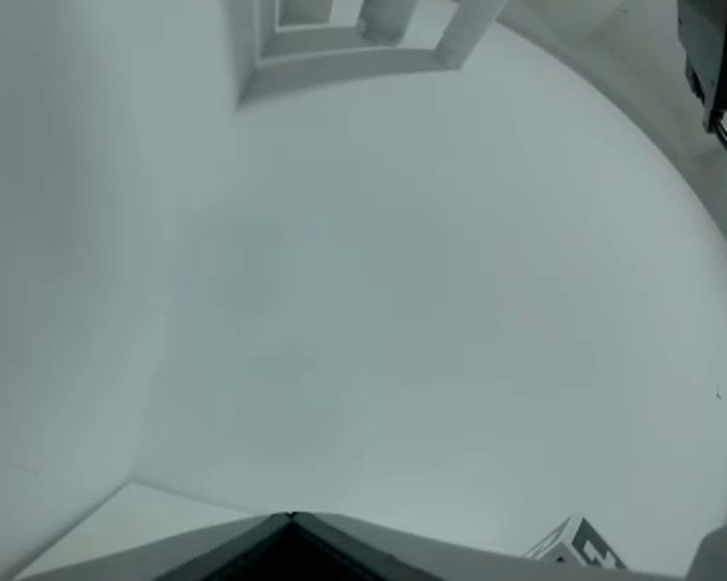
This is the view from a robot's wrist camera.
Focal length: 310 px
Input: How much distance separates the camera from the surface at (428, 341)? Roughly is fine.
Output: Approximately 61 cm.
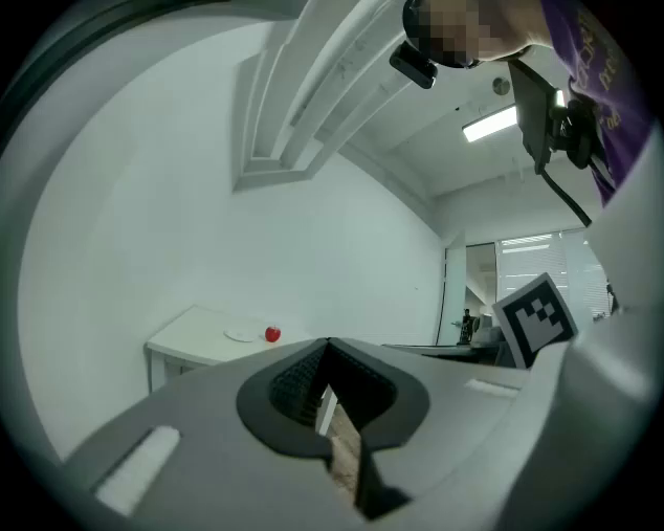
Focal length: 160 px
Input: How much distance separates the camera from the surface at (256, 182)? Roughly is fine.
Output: Approximately 105 cm.
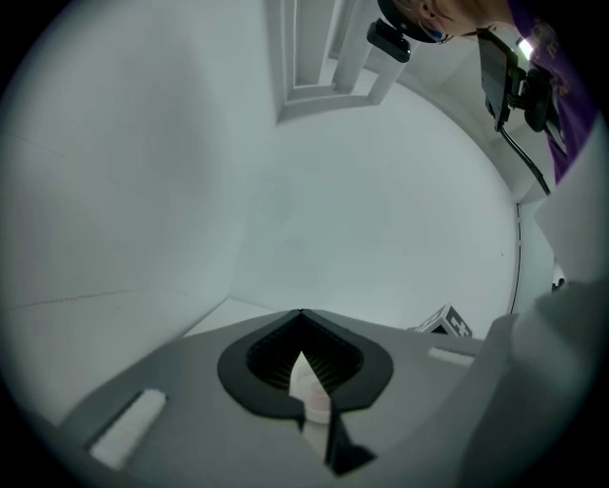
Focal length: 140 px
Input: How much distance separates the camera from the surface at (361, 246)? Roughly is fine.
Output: Approximately 57 cm.
